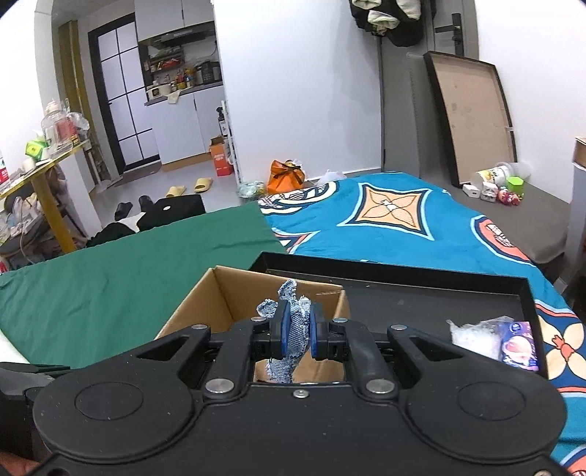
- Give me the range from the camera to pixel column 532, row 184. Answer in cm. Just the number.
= 66.5
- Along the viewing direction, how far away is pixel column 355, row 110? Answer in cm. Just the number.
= 149.8
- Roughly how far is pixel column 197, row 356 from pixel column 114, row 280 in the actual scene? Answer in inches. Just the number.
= 21.0
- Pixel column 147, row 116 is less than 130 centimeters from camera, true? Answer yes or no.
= No
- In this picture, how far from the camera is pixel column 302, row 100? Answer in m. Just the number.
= 1.395
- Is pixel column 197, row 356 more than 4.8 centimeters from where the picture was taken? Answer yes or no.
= Yes
